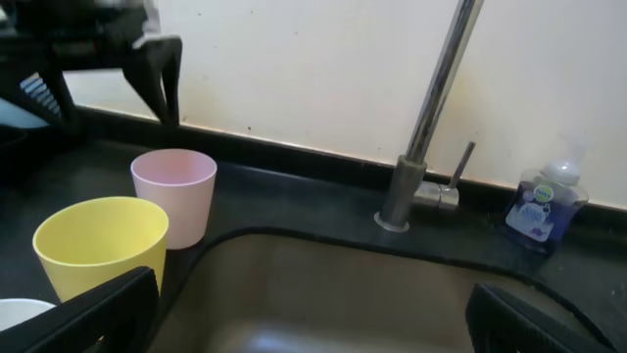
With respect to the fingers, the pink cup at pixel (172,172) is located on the left.
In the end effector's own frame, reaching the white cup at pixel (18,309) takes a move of 218 mm to the left, 121 mm down and 84 mm forward.
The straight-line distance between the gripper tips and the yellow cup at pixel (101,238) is 228 mm.
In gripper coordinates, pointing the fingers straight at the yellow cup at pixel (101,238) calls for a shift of 170 mm to the left and 88 mm down.
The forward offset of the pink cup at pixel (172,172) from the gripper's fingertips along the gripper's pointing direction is 222 mm.
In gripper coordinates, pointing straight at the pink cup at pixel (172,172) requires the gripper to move down.
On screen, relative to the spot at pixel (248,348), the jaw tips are higher.
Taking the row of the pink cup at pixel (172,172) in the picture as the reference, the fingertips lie below it.
